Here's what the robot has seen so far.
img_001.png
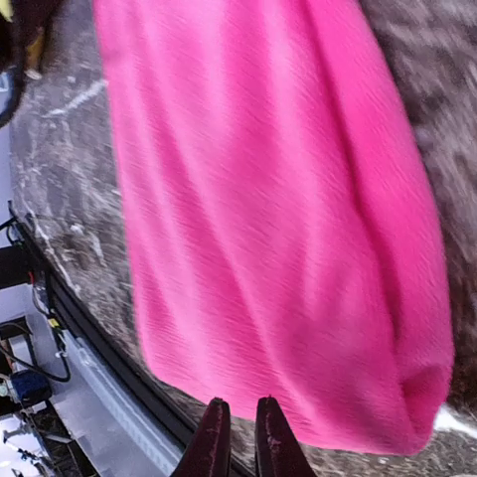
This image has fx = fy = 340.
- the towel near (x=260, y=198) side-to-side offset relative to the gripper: right by 0.6 centimeters
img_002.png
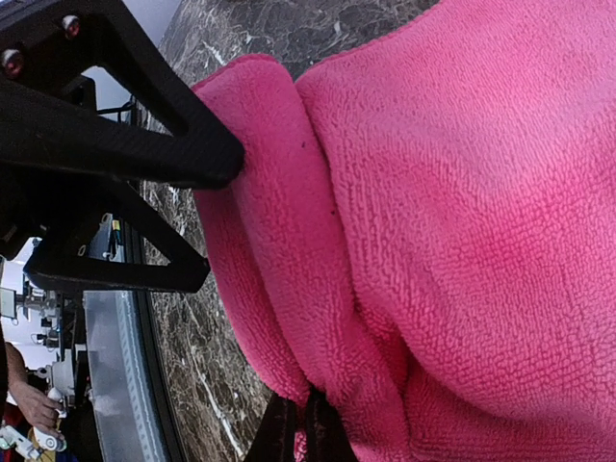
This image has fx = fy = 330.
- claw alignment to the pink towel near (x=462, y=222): right by 3.8 centimeters; up by 5.9 centimeters
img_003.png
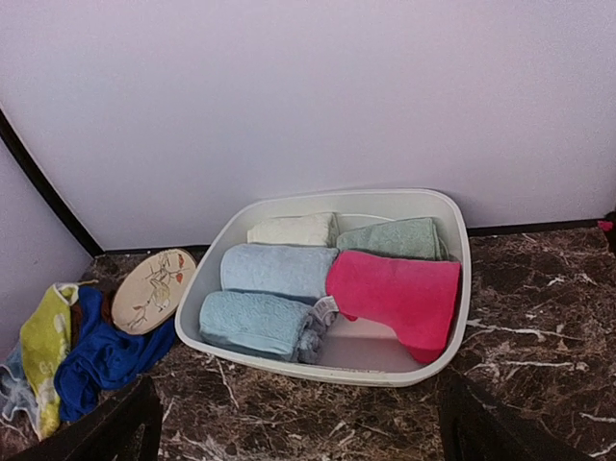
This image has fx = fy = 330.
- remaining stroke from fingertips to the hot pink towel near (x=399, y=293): 21.5 centimeters
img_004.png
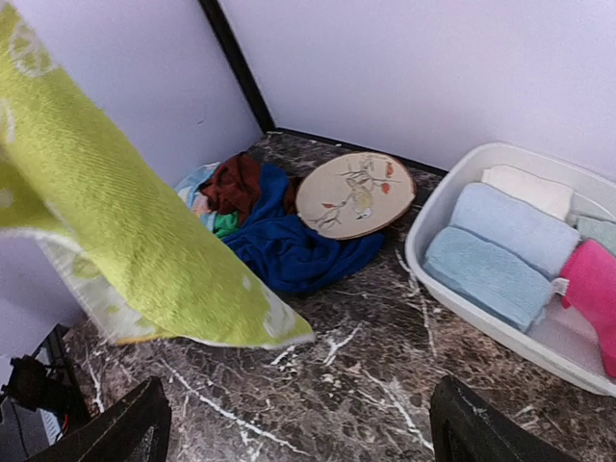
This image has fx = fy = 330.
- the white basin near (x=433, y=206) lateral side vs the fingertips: right
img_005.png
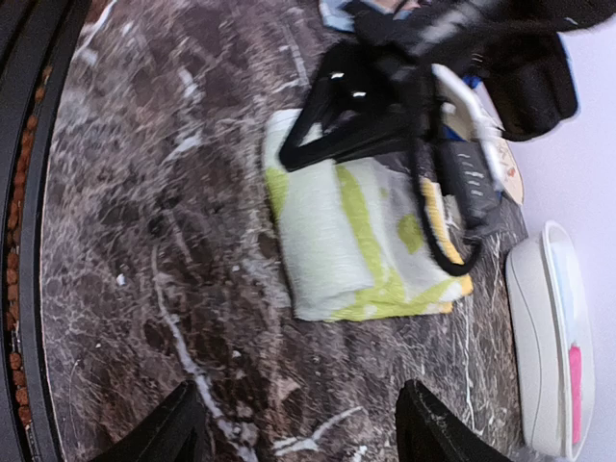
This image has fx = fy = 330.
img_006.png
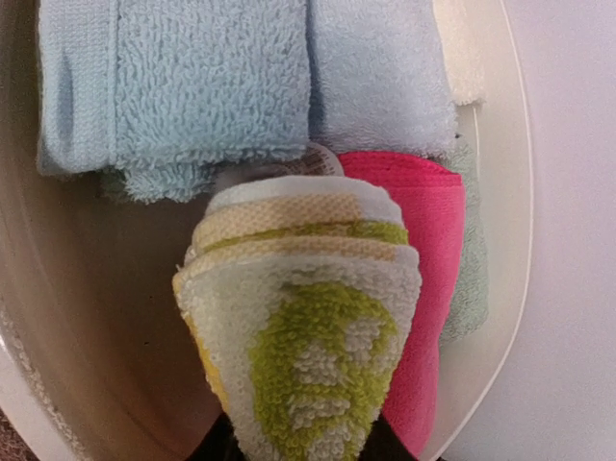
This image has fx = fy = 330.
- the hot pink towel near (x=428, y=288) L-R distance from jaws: right by 5.1 centimeters
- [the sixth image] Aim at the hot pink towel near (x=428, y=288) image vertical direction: up
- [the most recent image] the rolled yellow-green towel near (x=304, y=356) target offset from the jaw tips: right by 0.1 centimeters; up by 3.9 centimeters; back by 1.7 centimeters
